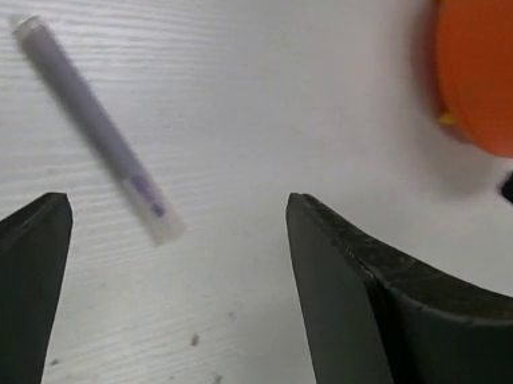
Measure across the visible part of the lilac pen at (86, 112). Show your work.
Actual span ≈ 12.0 cm
Endpoints: (24, 21), (172, 237)
Span in pixels = √((172 − 24)² + (237 − 21)²) = 262 px
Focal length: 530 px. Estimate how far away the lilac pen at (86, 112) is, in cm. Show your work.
Distance = focal length × actual span ÷ span in pixels = 530 × 12.0 ÷ 262 = 24.3 cm
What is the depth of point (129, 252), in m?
0.244
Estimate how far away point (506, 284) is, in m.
0.408
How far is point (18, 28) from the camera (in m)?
0.223
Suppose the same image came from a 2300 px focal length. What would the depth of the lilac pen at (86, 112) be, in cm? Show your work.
Distance = focal length × actual span ÷ span in pixels = 2300 × 12.0 ÷ 262 = 105.3 cm
